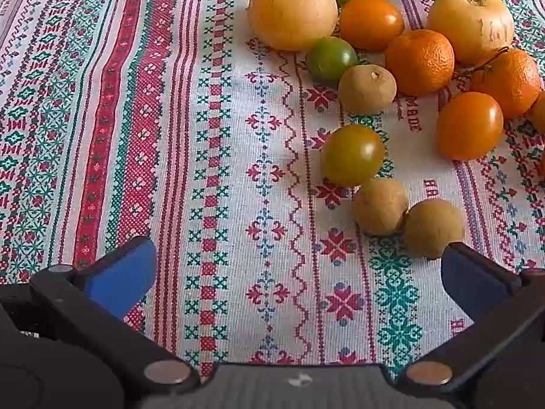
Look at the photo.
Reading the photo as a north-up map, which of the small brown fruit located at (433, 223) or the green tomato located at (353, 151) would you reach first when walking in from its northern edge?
The green tomato.
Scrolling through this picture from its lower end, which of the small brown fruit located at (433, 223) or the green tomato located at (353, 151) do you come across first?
The small brown fruit.
